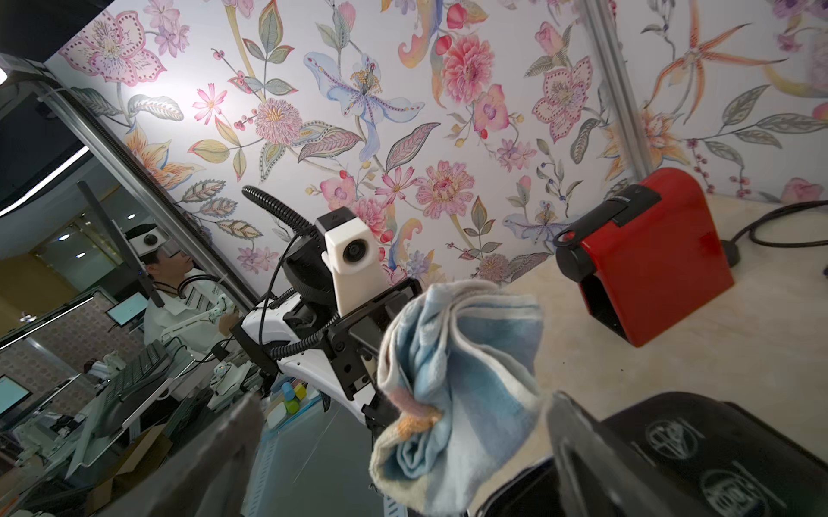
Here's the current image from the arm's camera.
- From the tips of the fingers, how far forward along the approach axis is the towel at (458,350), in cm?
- About 5.0 cm.
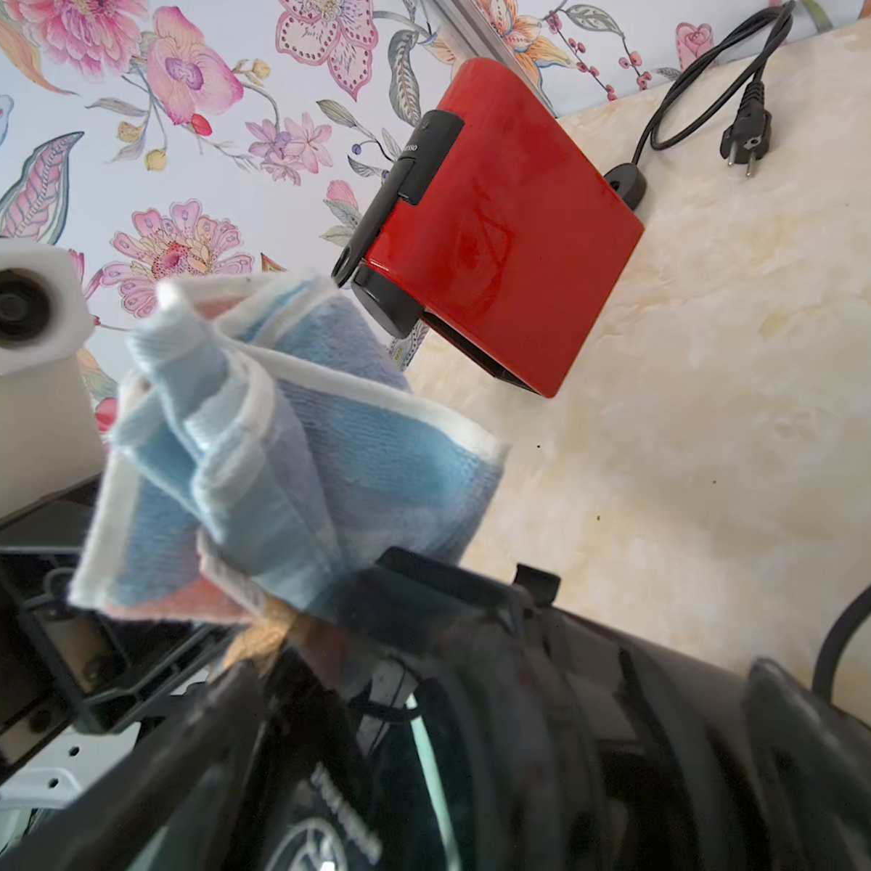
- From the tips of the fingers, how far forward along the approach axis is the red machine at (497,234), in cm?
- About 35.1 cm.
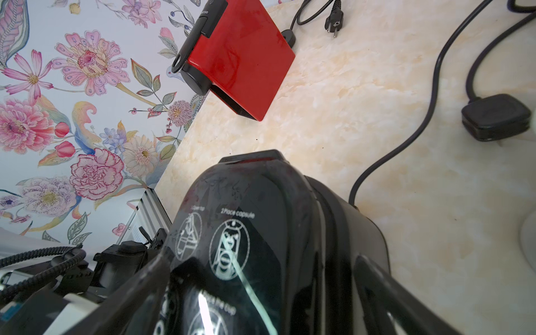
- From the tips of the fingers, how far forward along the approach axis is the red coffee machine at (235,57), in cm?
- About 35.6 cm.
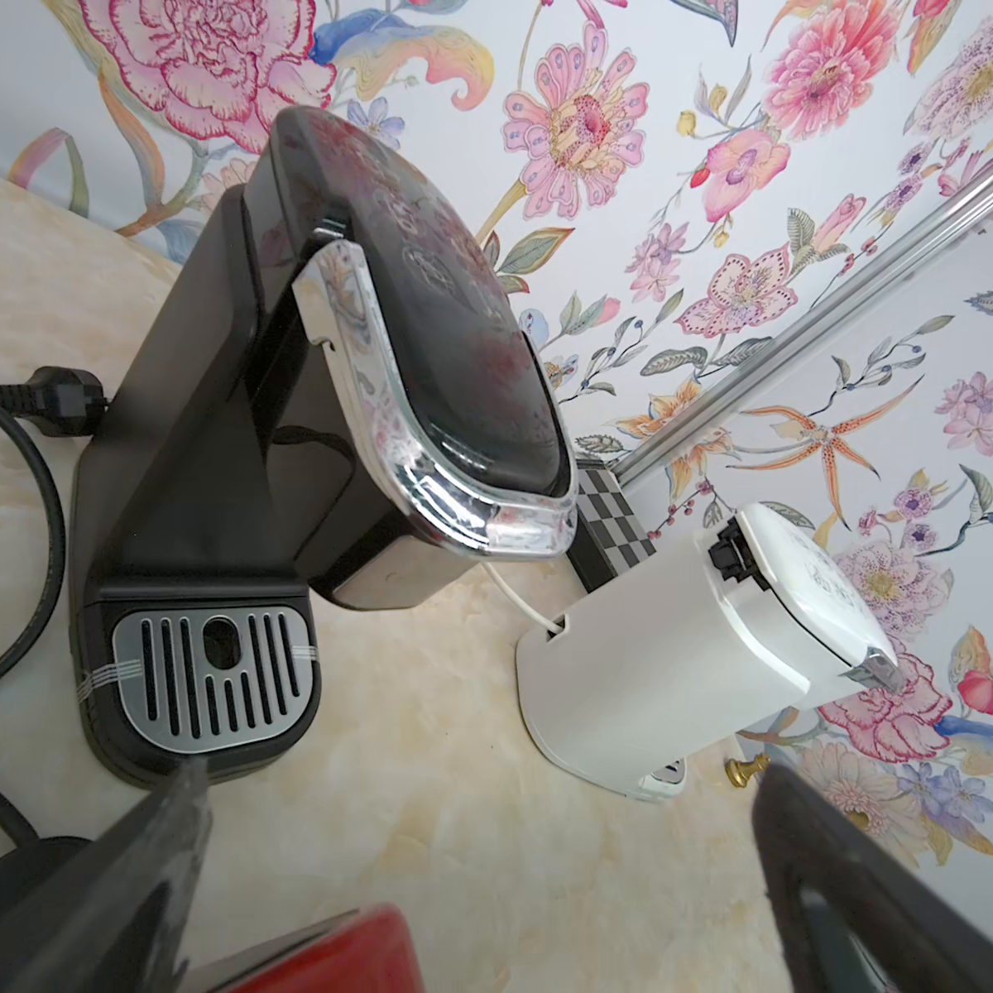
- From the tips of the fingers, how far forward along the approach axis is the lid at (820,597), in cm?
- About 22.8 cm.
